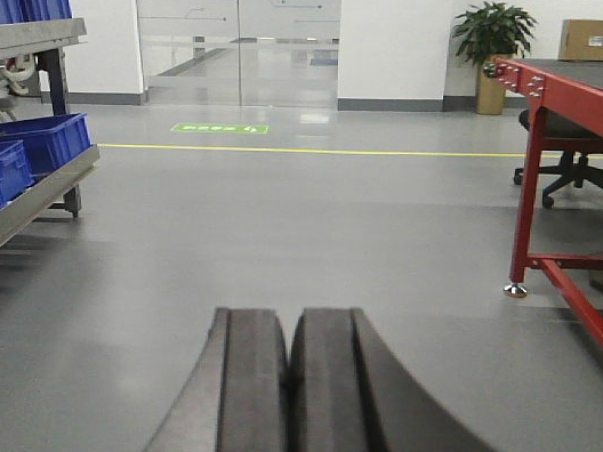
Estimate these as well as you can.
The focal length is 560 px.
Q1. From the camera, how far is the cardboard box located at <594, 40>, in meters?
A1. 2.19 meters

Q2. What's the camera depth reading for the point at <228, 419>, in meters?
A2. 0.09 meters

Q3. For my depth test, please say which of the point at <239, 412> and the point at <252, 171> is the farther object.
A3. The point at <252, 171>

Q4. I'm wondering how far the cardboard box located at <594, 40> is from the point at <548, 386>. Give it in meters.
A4. 1.38 meters

